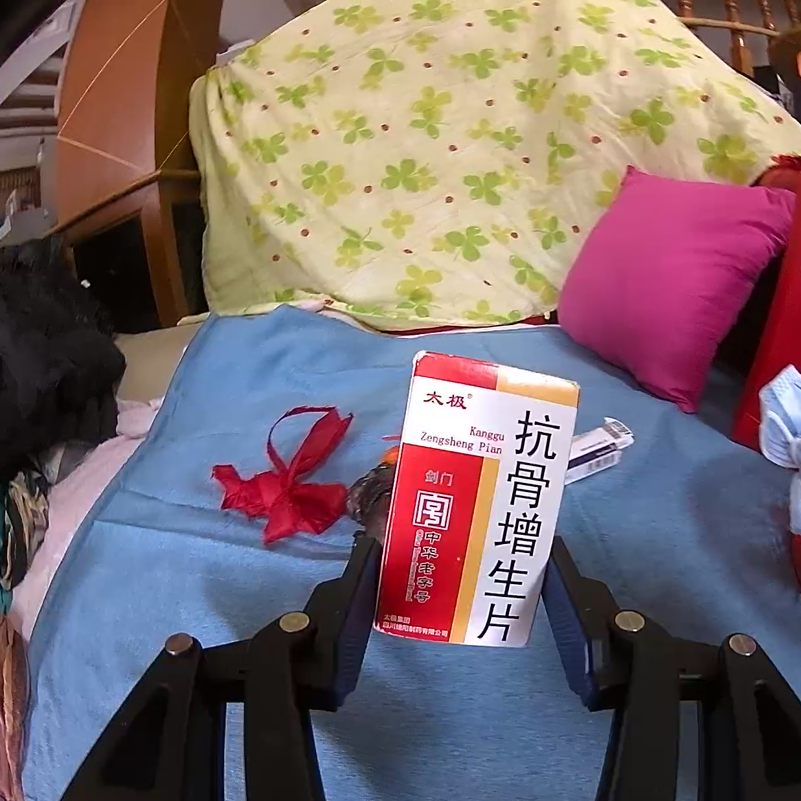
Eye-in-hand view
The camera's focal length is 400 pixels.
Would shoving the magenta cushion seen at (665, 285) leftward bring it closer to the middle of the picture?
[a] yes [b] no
a
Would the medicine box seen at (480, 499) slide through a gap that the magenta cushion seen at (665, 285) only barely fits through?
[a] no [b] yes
b
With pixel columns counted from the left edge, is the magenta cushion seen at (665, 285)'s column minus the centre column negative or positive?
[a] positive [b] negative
a
